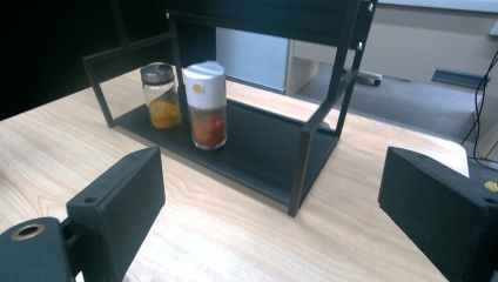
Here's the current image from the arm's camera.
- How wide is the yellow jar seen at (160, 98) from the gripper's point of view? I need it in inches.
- approximately 2.1in
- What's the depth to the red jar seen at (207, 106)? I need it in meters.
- approximately 0.360m
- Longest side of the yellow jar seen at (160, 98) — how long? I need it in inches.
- approximately 4.5in
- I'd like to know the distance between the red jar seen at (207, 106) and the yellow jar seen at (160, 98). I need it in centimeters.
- approximately 11.8cm
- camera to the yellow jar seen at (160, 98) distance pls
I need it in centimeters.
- approximately 43.1cm
